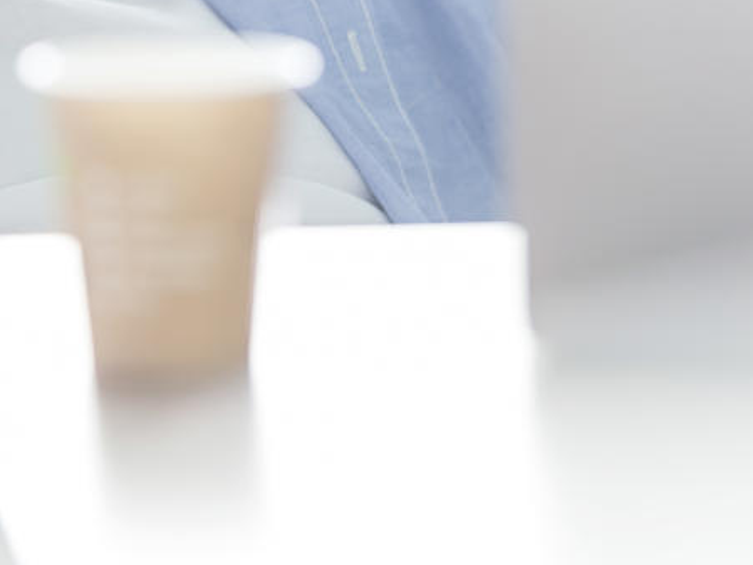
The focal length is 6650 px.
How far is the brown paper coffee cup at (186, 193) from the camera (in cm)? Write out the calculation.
Endpoints: (167, 39), (167, 388)
Real size ≈ 11.1 cm
Size in pixels = 388 - 39 = 349 px
Distance from the camera = focal length * real size / size in pixels = 6650 * 11.1 / 349 = 211.5 cm
